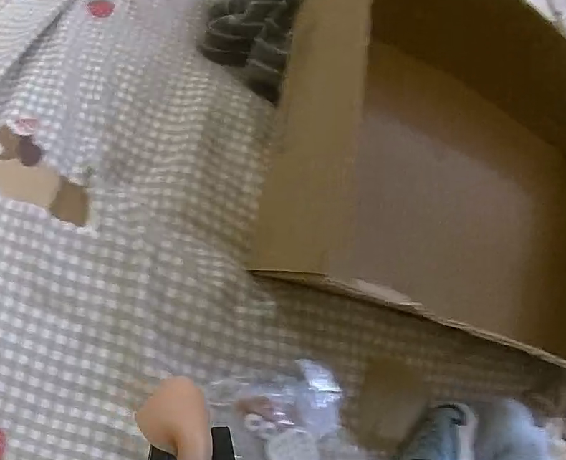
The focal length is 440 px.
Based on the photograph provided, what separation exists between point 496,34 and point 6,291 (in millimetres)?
310

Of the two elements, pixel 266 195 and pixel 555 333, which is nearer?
pixel 266 195

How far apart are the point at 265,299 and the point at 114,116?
0.455ft

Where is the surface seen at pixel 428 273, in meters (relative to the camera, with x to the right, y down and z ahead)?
(0.093, 0.024, 0.270)

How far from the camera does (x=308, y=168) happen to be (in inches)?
7.11

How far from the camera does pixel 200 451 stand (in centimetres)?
9.7

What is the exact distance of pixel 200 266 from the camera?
20.6 cm

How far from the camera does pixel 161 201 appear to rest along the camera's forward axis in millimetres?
228

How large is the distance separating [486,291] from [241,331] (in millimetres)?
185

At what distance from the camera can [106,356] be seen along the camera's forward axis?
0.581 ft

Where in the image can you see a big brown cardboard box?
(467, 180)

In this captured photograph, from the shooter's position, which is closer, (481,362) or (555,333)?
(481,362)

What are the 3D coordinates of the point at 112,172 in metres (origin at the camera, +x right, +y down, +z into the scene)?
(-0.090, -0.034, 0.226)

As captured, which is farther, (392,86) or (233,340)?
(392,86)

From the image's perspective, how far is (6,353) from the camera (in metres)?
0.162

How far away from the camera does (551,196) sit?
328 mm

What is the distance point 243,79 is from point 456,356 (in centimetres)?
22.2

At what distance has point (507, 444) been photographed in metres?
0.188

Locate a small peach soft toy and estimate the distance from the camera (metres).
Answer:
(176, 417), 0.101 metres
